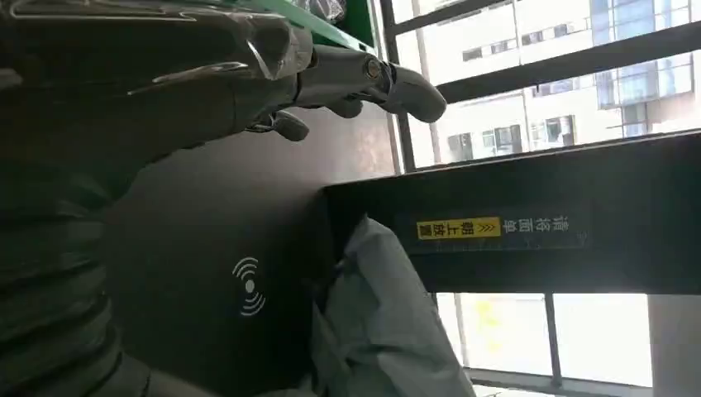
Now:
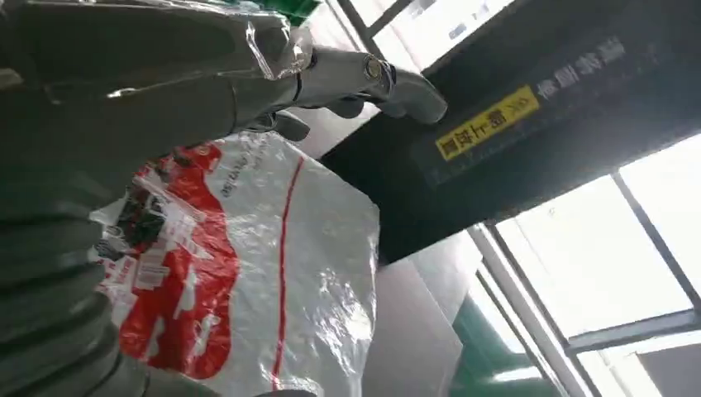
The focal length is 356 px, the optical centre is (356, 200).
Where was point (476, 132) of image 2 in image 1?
[449, 230]
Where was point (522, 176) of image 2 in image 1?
[466, 276]
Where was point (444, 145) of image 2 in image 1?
[422, 227]
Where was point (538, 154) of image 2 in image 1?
[485, 266]
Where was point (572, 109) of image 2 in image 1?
[520, 248]
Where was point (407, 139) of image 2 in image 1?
[396, 210]
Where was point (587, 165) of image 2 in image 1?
[513, 290]
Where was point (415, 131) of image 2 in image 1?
[404, 207]
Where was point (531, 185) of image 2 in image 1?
[470, 285]
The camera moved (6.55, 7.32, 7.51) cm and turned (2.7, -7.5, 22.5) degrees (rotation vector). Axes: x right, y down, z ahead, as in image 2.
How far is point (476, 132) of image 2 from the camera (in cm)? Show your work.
Same point in image 1: (449, 230)
Lens distortion: small
Without the rotation = (449, 230) rotated by (-2.7, 7.5, -22.5) degrees = (508, 199)
Disparity in y = 199 - 132 = 67 px
Pixels from centre = 199 - 200 = -1 px
Depth = (focal length * move down - pixels from centre * move ahead) / disparity = (356 * 7.32 - (-1) * 7.51) / 67 = (2605.92 - (-7.51)) / 67 = 2613.43 / 67 = 39.0 cm
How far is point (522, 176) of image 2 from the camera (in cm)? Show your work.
Same point in image 1: (466, 276)
Lens distortion: small
Without the rotation = (466, 276) rotated by (-2.7, 7.5, -22.5) degrees = (546, 237)
Disparity in y = 237 - 176 = 61 px
Pixels from centre = 237 - 200 = 37 px
Depth = (focal length * move down - pixels from centre * move ahead) / disparity = (356 * 7.32 - 37 * 7.51) / 61 = (2605.92 - 277.87) / 61 = 2328.05 / 61 = 38.2 cm
